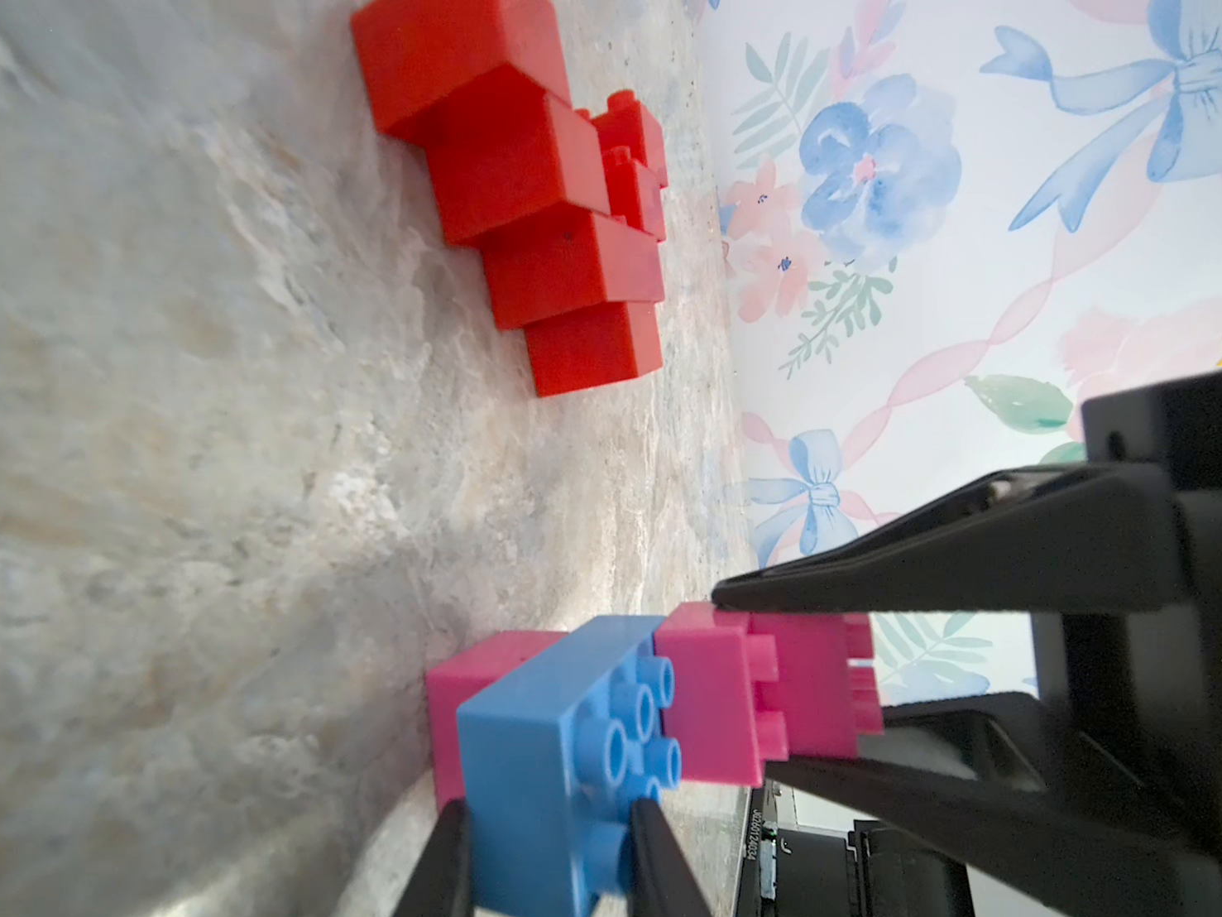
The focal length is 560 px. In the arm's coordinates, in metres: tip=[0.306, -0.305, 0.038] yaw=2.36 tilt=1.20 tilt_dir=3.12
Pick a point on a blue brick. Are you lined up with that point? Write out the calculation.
Blue brick: pixel (541, 747)
Where the gripper would land if it went straight down: (551, 820)
Error right in the picture ≈ -0.016 m
Error up in the picture ≈ 0.013 m
Picture right, in the arm's axes = (cos(yaw), sin(yaw)) = (cos(2.36), sin(2.36)) = (-0.710, 0.704)
Picture up, in the arm's axes = (-sin(yaw), cos(yaw)) = (-0.704, -0.710)
Move = error right · picture right + error up · picture up = -0.016 · (-0.710, 0.704) + 0.013 · (-0.704, -0.710) = (0.002, -0.020) m
New position = tip + move = (0.306, -0.305) + (0.002, -0.020) = (0.308, -0.325) m
Distance to move = √(0.002² + (-0.020)²) = 0.02010 m
Lined up (within 0.02 m)? 0.02010 ≥ 0.02, so no
